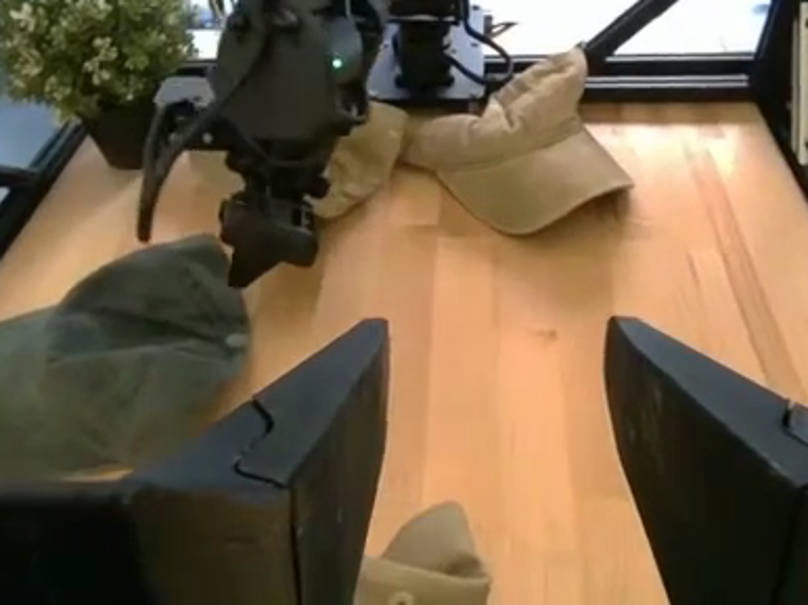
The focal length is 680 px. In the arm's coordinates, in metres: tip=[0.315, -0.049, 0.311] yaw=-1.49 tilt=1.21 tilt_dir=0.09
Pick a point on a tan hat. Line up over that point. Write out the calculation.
Tan hat: at (430, 572)
Spot straight below the gripper: below the image
Offset right in the image ≈ -0.016 m
Offset up in the image ≈ 0.024 m
Image right, in the arm's axes = (cos(yaw), sin(yaw)) = (cos(-1.49), sin(-1.49)) = (0.081, -0.997)
Image up, in the arm's axes = (-sin(yaw), cos(yaw)) = (0.997, 0.081)
Move = offset right × image right + offset up × image up = -0.016 × (0.081, -0.997) + 0.024 × (0.997, 0.081) = (0.023, 0.018) m
New position = tip + move = (0.315, -0.049) + (0.023, 0.018) = (0.338, -0.031) m
Length of the move = √(0.023² + 0.018²) = 0.029 m
Lined up before the move (within 0.02 m)? 0.029 ≥ 0.02, so no
